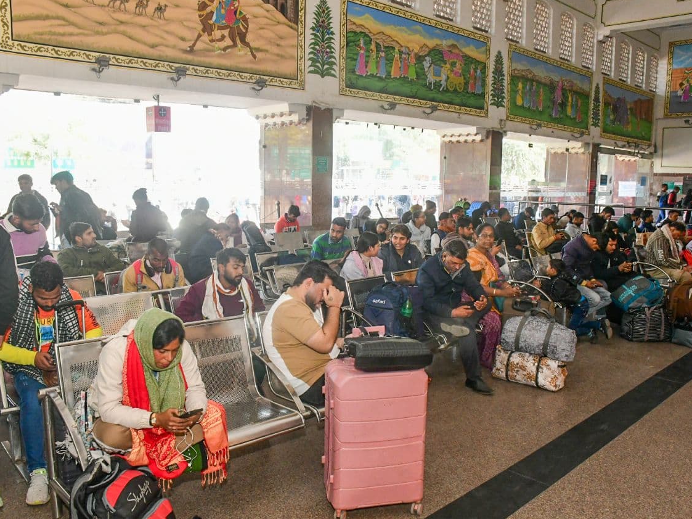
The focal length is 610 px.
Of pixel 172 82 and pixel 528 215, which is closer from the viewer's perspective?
pixel 172 82

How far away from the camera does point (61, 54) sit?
852 cm

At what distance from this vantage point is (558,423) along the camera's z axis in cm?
488

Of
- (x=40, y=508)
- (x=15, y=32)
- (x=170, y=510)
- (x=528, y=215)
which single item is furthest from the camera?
(x=528, y=215)

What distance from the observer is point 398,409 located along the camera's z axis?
331 cm

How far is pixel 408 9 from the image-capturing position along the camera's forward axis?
45.3ft

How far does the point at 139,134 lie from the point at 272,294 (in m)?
5.98

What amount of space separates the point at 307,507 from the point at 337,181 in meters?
11.6

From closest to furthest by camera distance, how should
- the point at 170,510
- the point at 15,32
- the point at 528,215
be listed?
the point at 170,510 → the point at 15,32 → the point at 528,215

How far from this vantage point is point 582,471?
403 cm

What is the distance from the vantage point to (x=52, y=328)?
3.72 metres

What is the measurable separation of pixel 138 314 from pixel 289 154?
865 centimetres

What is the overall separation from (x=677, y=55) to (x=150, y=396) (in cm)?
2881

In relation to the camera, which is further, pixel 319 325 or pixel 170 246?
pixel 170 246

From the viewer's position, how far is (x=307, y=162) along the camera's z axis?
1250 cm

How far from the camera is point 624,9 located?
20.6 metres

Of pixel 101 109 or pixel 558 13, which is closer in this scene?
pixel 101 109

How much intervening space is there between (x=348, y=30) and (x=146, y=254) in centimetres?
861

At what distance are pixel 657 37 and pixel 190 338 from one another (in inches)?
1108

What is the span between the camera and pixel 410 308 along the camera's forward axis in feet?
17.9

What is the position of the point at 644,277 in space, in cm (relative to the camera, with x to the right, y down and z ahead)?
(380, 22, 773)

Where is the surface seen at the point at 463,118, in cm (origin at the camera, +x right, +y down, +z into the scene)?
(310, -373, 1606)

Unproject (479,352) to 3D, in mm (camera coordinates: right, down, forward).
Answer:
(1365, 951, 6218)
